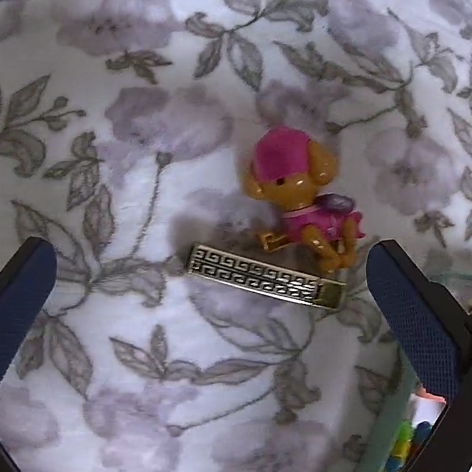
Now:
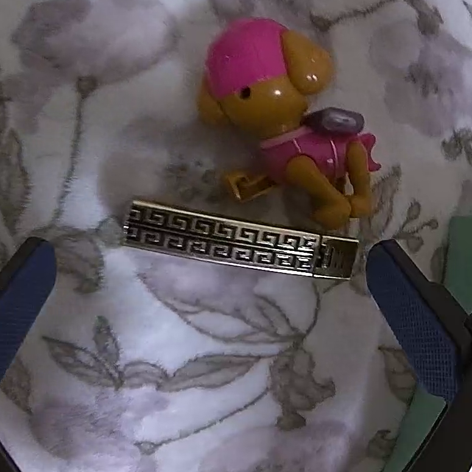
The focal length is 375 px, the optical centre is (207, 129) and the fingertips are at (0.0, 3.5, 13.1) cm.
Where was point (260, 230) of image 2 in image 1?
[280, 271]
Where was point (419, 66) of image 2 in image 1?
[403, 162]
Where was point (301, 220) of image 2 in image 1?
[306, 267]
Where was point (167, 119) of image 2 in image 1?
[221, 190]
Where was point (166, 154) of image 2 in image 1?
[218, 214]
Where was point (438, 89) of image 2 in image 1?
[416, 180]
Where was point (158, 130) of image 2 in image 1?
[214, 197]
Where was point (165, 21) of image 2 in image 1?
[223, 118]
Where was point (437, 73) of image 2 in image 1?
[416, 168]
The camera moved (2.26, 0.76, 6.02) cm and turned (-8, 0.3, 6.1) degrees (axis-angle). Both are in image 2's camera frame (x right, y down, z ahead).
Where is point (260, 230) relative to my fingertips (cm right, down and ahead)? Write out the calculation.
Match in image 1: (280, 271)
Lens distortion: too large to triangulate
Depth by eye ≈ 11.6 cm
Right of the camera = (x - centre x) * depth / focal length = (260 - 207) * 11.6 / 375 = 1.6 cm
Down from the camera = (y - centre y) * depth / focal length = (230 - 129) * 11.6 / 375 = 3.1 cm
From the fingertips = (right, down, depth) - fingertips = (1.6, 3.1, 11.6) - (0.0, 3.5, 13.1) = (1.6, -0.4, -1.5) cm
Would closing now pinch that exact spot? yes
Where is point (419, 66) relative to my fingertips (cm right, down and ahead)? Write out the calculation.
Match in image 1: (403, 162)
Lens distortion: too large to triangulate
Depth by eye ≈ 15.7 cm
Right of the camera ≈ 10.1 cm
Down from the camera ≈ -3.1 cm
From the fingertips = (right, down, depth) - fingertips = (10.1, -3.1, 15.7) - (0.0, 3.5, 13.1) = (10.1, -6.6, 2.6) cm
Would closing now pinch that exact spot? no
